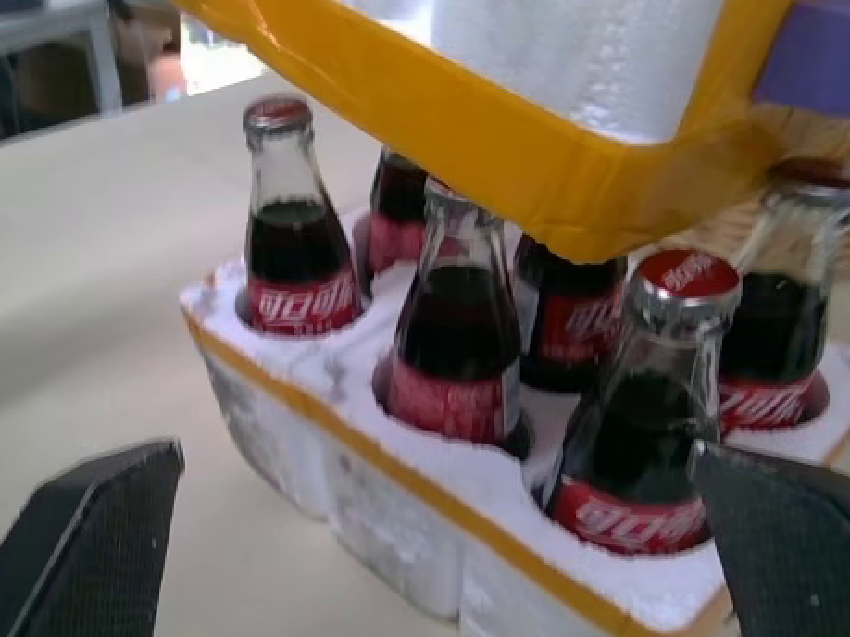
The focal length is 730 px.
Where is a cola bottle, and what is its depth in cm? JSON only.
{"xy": [775, 339], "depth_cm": 25.6}
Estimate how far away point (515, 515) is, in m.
0.246
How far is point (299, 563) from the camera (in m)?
0.354
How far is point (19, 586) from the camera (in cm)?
6.3
